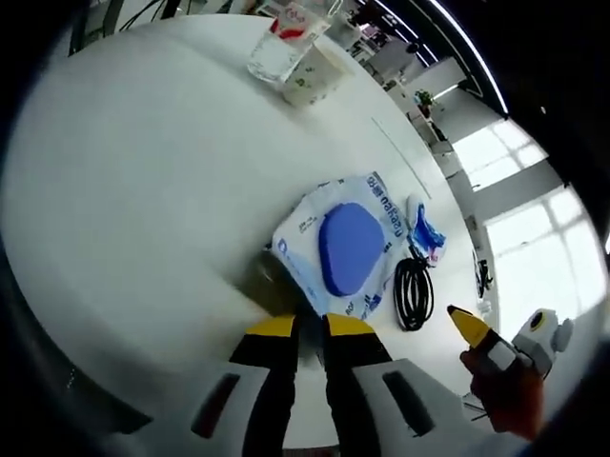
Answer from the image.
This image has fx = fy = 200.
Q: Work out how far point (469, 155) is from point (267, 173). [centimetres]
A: about 451.0 cm
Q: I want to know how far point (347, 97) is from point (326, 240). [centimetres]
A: about 36.3 cm
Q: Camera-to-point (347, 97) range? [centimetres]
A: about 36.7 cm
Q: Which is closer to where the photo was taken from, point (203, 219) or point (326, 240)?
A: point (203, 219)
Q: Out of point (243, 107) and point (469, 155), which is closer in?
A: point (243, 107)
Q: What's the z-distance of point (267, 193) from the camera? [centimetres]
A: about 15.9 cm
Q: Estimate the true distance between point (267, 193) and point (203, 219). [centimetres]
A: about 5.7 cm
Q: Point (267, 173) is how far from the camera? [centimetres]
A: about 16.5 cm
